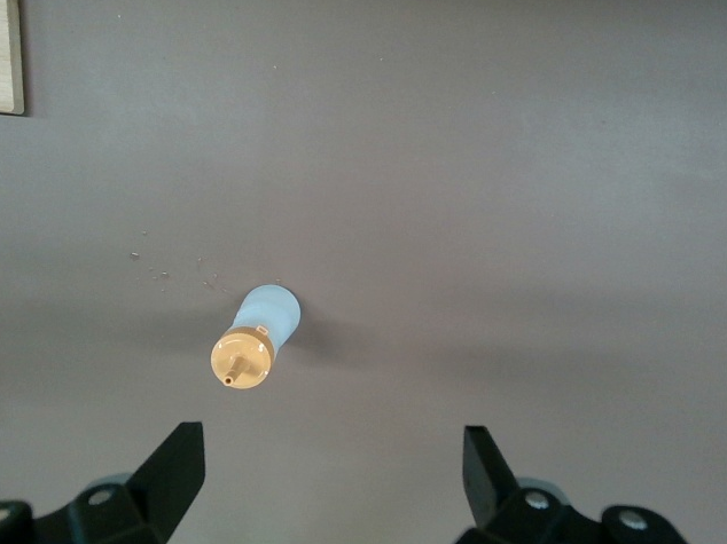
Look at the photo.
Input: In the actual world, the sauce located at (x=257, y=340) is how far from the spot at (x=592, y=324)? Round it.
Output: 41 cm.
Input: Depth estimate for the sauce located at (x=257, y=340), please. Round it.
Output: 39 cm.
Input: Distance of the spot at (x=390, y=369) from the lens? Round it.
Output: 56 cm.
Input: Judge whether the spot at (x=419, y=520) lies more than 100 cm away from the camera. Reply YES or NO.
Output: NO.
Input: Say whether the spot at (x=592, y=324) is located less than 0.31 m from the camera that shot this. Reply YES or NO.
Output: NO.
